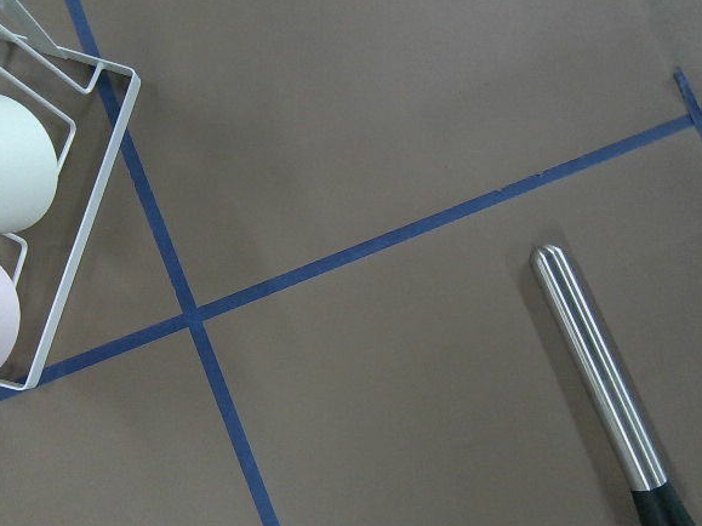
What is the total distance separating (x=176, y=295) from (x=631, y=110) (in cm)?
35.8

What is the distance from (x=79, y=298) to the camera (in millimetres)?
381

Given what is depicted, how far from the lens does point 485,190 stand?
40.8 centimetres

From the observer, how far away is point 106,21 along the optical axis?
40.7 cm

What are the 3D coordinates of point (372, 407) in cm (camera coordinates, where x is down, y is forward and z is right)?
(9.9, 38.3, 1.5)

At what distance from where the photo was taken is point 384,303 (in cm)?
39.3

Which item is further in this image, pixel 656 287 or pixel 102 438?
pixel 656 287

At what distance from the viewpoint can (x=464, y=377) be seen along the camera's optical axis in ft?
1.28

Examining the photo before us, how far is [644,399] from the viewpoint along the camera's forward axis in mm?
394

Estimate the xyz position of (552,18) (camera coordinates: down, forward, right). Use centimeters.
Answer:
(-18.6, 42.9, 15.3)

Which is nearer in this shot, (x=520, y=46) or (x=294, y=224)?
(x=294, y=224)

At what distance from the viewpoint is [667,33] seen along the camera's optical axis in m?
0.43

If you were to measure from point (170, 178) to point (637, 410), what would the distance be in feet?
1.18

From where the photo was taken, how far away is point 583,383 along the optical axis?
39.0cm

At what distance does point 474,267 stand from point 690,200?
0.562ft

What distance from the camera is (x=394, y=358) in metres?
0.39

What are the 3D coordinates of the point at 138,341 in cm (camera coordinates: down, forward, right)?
(5.3, 38.0, -14.3)

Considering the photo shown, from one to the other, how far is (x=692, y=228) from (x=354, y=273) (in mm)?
252

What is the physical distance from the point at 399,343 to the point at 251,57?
231mm

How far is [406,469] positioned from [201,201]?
231 millimetres

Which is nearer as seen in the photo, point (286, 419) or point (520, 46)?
point (286, 419)
